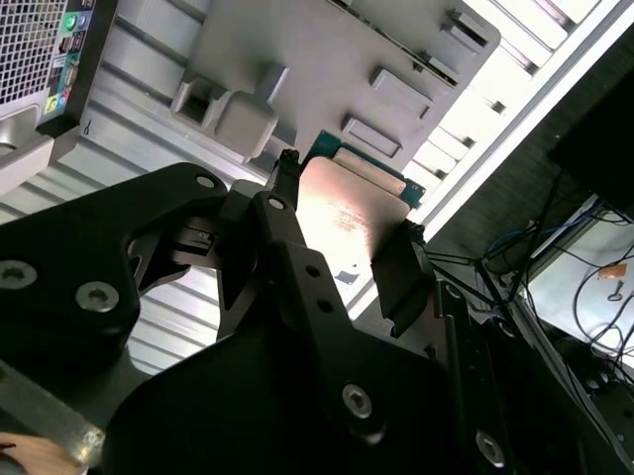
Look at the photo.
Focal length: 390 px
Can you see whether point column 559, row 106 or point column 499, row 159 is farther from the camera?
Point column 559, row 106.
Point column 186, row 441 or point column 201, row 16, which one's closer?
Point column 186, row 441.
Is point column 329, row 382 nearer to the camera than point column 424, row 349, or the other way round?
Point column 329, row 382.
